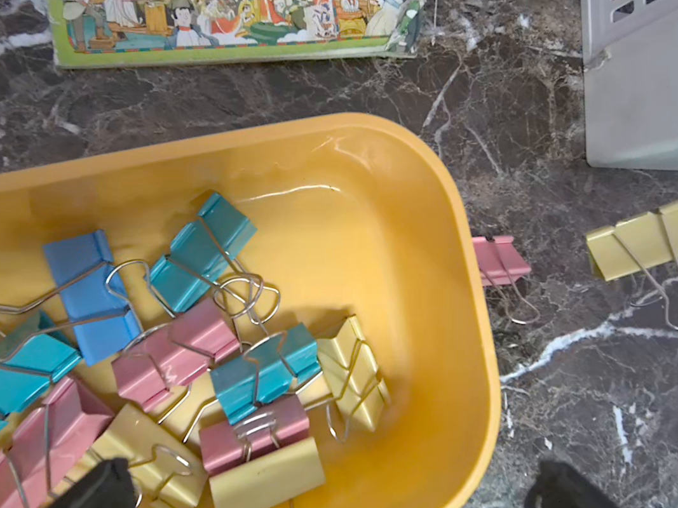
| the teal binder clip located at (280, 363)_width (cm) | 2.7 |
